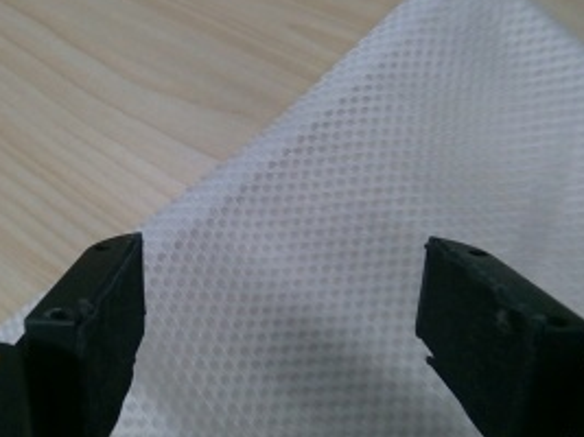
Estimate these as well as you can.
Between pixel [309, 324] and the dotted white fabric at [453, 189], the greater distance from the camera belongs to the dotted white fabric at [453, 189].
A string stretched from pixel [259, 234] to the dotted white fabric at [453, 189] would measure 7 cm.
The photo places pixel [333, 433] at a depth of 13 cm.
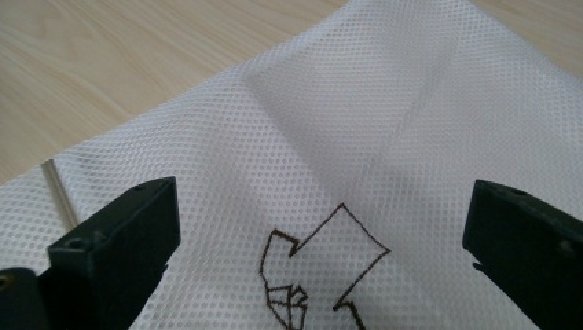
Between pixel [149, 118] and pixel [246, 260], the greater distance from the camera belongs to pixel [149, 118].
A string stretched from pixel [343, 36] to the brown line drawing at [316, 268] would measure 17 cm.
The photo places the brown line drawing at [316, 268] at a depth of 15 cm.
